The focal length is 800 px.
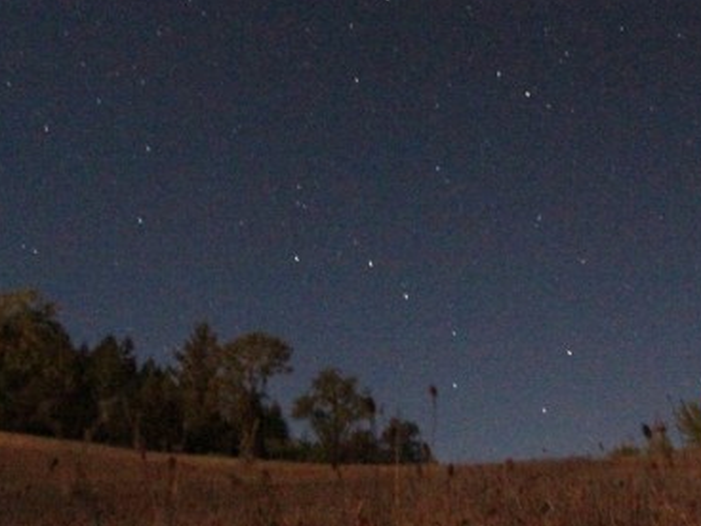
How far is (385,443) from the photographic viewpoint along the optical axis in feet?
20.6

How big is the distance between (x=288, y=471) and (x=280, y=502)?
15009mm

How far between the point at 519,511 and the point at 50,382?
51383 millimetres

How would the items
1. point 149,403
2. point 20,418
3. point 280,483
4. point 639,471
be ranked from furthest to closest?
point 20,418
point 149,403
point 280,483
point 639,471

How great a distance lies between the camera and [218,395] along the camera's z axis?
53714 millimetres

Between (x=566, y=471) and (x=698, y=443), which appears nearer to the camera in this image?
(x=566, y=471)

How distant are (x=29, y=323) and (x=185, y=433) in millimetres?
17572

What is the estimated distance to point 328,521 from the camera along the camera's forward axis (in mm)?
9403

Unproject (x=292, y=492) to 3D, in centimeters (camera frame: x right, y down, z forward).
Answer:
(-99, 408, 1492)

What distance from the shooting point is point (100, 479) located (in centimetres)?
1965

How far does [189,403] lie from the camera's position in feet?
173

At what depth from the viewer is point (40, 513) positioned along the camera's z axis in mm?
10790

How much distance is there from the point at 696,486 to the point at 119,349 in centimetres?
6160

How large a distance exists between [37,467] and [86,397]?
35089 mm

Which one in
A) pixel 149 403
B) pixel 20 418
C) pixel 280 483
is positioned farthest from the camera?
pixel 20 418

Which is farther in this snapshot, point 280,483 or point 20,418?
point 20,418

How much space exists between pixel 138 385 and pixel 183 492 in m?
47.8

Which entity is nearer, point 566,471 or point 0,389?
point 566,471

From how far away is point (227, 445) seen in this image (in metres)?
51.3

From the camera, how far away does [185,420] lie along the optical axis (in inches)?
1970

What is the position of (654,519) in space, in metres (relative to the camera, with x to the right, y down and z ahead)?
(2.71, 2.26, 7.12)

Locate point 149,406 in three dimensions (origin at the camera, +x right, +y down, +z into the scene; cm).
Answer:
(-1097, 782, 4629)

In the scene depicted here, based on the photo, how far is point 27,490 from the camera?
49.4 ft
